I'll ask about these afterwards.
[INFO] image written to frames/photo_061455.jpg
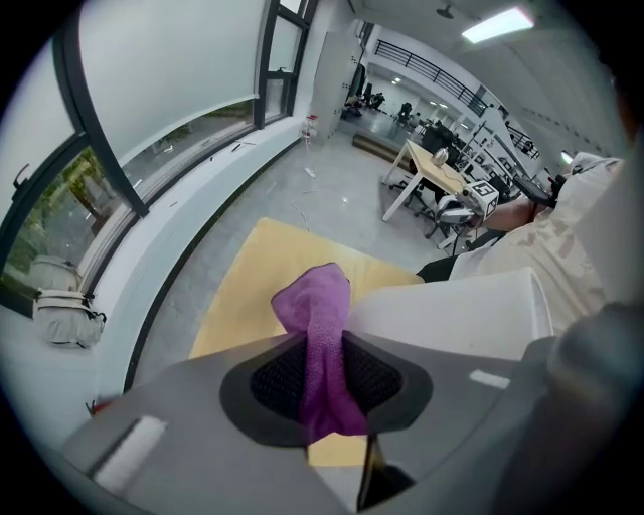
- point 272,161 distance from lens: 1.8 m
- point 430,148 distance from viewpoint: 1.5 m
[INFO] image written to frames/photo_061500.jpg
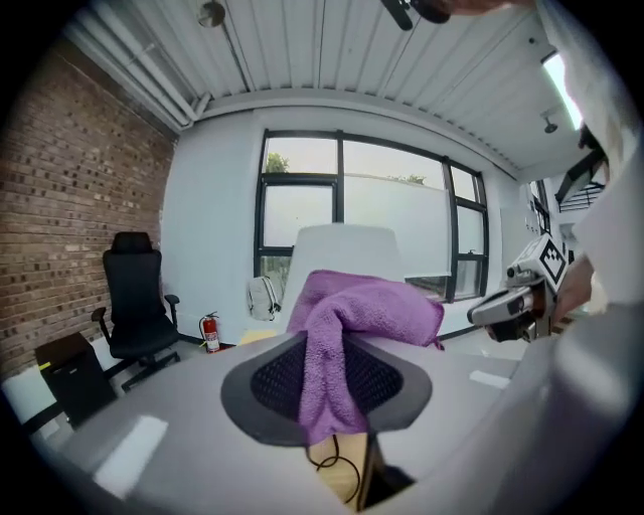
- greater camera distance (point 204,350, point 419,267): point 419,267
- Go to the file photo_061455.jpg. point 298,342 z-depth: 0.1 m
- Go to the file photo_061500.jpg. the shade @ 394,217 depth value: 1.7 m
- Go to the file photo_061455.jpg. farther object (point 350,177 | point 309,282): point 350,177
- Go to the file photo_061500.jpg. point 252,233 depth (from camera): 1.5 m
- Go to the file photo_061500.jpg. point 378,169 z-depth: 1.7 m
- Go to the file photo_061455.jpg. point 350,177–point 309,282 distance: 2.3 m
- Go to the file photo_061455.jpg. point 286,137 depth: 1.8 m
